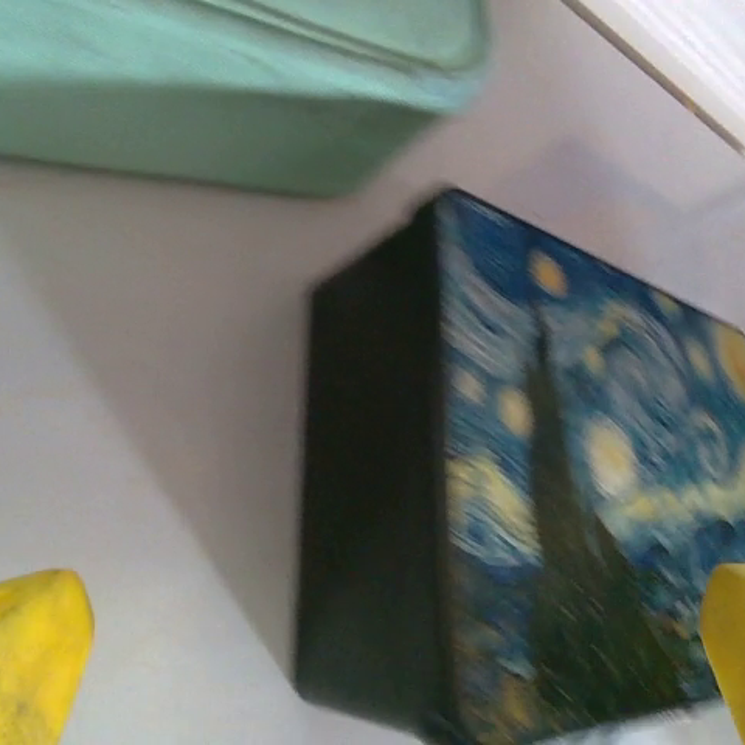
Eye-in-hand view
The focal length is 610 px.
Say whether the arm needs to shift left or right to align with the mint green case near [292, 97].
Hmm, left.
distance gripper fingertips→the starry-night painted box near [540, 457]?
About 4.8 inches from the starry-night painted box near [540, 457].
In the wrist-mounted camera's picture, how far above or below the tool's aim does the mint green case near [292, 97] appear?
You need 2.5 inches up.
Along the tool's pointing axis, how far past the tip is the mint green case near [292, 97]?
Around 6.1 inches to go.
